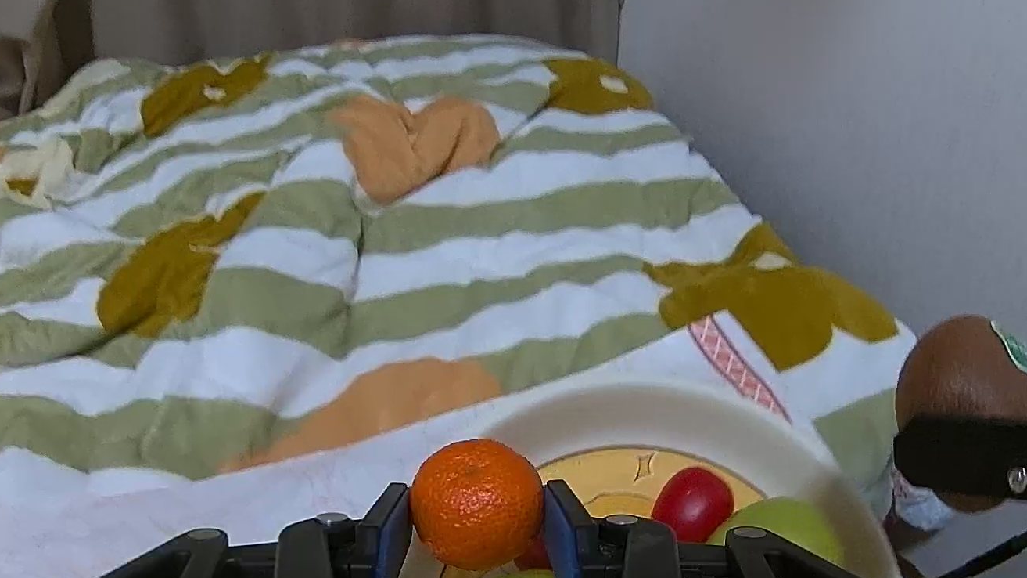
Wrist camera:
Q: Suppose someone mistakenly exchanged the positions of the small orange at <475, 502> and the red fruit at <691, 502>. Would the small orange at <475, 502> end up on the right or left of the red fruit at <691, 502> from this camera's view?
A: Right
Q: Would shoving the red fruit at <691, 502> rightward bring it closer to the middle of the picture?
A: No
